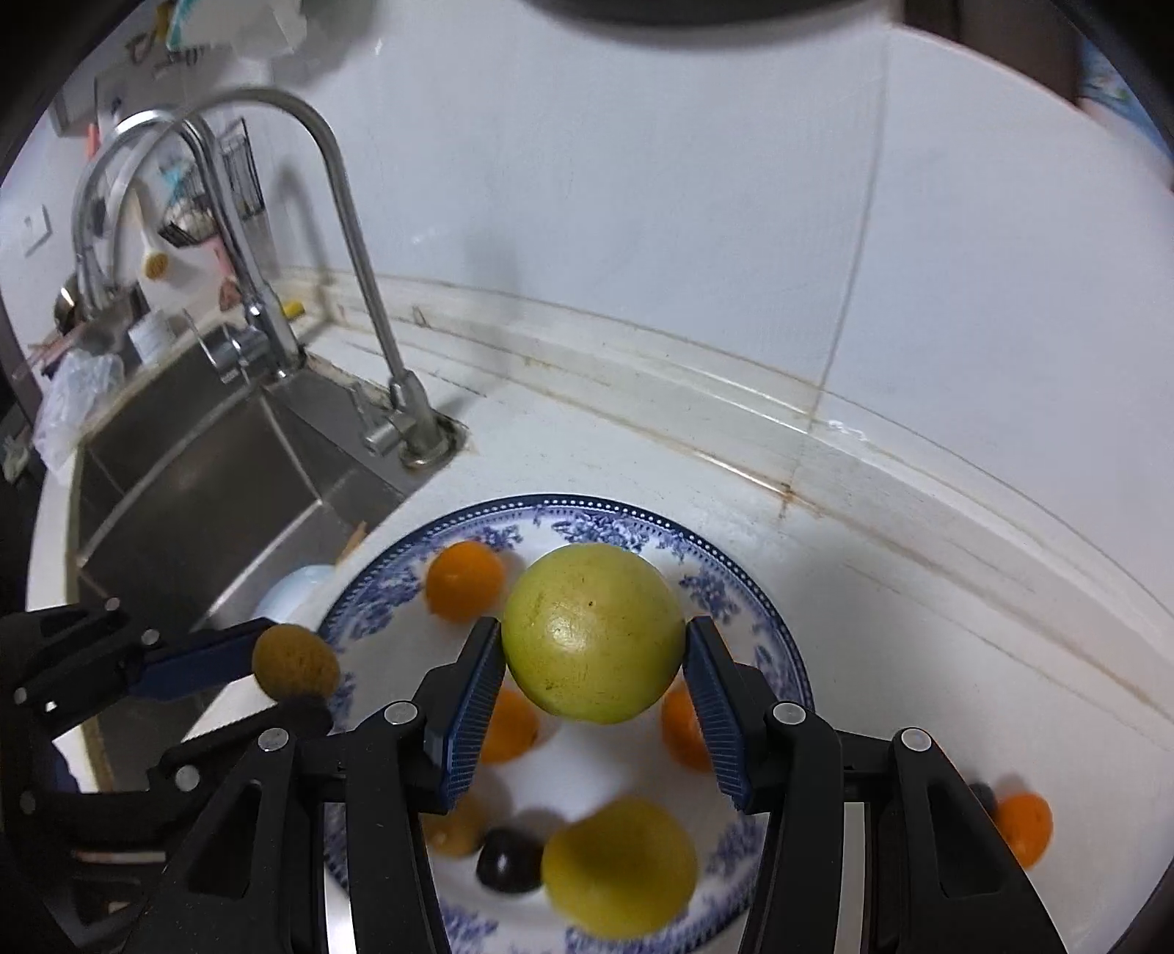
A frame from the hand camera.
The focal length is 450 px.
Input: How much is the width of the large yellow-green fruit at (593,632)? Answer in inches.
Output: Something like 1.8 in.
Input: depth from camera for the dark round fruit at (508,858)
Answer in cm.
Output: Roughly 11.4 cm from the viewpoint.
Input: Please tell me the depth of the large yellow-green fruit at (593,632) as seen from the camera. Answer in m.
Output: Around 0.100 m.
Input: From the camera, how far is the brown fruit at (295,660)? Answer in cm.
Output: Depth: 10.4 cm.
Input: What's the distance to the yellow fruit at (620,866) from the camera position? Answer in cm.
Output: 9.6 cm or so.
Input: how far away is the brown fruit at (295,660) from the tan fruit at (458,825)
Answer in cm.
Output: About 7.7 cm apart.
